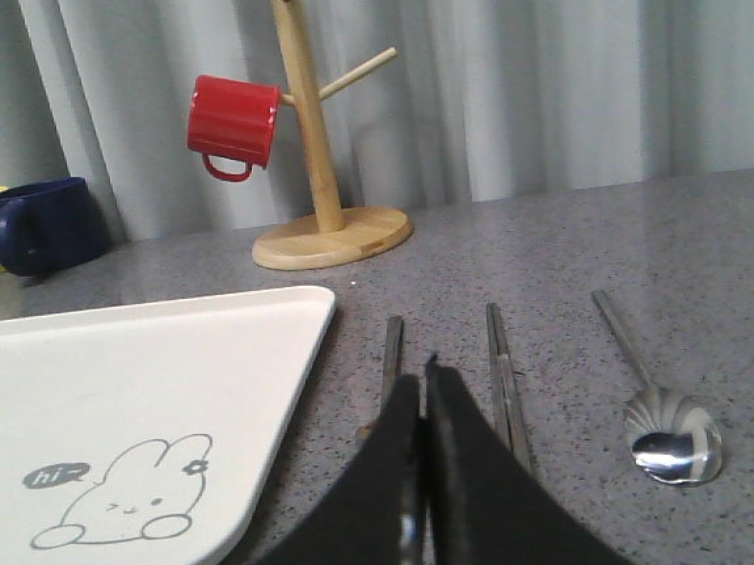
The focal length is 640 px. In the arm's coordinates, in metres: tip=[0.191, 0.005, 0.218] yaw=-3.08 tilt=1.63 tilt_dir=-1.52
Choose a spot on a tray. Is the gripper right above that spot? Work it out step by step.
Tray: pixel (147, 412)
Where the gripper would land: below the image
Offset right in the image ≈ -0.169 m
Offset up in the image ≈ 0.210 m
Image right, in the arm's axes = (cos(yaw), sin(yaw)) = (cos(-3.08), sin(-3.08)) = (-0.998, -0.062)
Image up, in the arm's axes = (-sin(yaw), cos(yaw)) = (0.062, -0.998)
Move = offset right × image right + offset up × image up = -0.169 × (-0.998, -0.062) + 0.210 × (0.062, -0.998) = (0.182, -0.199) m
Goal = tip + move = (0.191, 0.005) + (0.182, -0.199) = (0.373, -0.194) m
Distance to move = √(0.182² + (-0.199)²) = 0.270 m
Lined up (within 0.02 m)? 0.270 ≥ 0.02, so no
